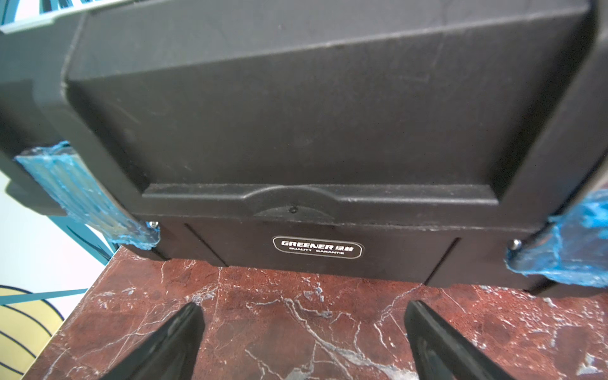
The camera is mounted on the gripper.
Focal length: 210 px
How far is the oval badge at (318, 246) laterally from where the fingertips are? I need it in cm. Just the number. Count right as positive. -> 1.0
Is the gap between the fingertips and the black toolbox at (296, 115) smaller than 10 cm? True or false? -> true
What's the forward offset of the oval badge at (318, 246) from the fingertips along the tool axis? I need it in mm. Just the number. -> 49
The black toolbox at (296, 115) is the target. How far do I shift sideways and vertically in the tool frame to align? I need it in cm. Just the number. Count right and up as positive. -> [-0.2, 7.5]
